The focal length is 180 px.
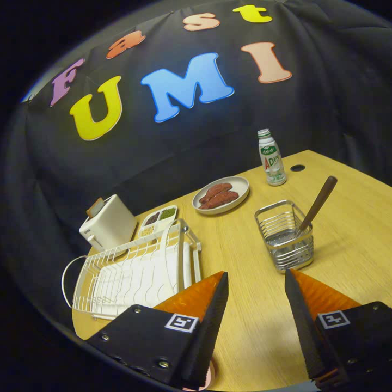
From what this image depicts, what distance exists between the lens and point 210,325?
0.072 meters

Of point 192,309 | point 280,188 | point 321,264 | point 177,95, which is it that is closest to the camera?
point 192,309

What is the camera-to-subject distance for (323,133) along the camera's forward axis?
653 millimetres

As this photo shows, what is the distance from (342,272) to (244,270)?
0.548ft

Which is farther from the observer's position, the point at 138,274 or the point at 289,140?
the point at 289,140

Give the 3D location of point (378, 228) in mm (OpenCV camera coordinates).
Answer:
(318, 67, 186)

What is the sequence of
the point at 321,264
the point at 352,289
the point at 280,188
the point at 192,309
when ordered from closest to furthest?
the point at 192,309 < the point at 352,289 < the point at 321,264 < the point at 280,188

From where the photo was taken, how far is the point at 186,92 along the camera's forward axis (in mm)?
627

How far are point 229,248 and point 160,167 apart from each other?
0.533 meters

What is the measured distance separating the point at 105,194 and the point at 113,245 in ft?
1.285

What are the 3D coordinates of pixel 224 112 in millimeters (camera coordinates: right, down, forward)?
(91, -391, 658)

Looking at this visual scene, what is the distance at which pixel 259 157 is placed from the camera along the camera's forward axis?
73.2 centimetres

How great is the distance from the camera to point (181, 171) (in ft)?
2.530

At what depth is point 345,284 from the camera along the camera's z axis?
0.152 meters

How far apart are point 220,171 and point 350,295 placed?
2.293ft

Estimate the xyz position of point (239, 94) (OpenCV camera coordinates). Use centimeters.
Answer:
(14.0, -48.3, 61.8)

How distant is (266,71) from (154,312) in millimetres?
887

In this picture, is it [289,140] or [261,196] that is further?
[289,140]

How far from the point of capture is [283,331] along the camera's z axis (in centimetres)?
14.5

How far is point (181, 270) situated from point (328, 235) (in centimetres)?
26.9

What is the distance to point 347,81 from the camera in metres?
0.410

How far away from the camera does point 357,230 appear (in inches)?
8.59

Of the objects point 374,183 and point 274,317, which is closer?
point 274,317
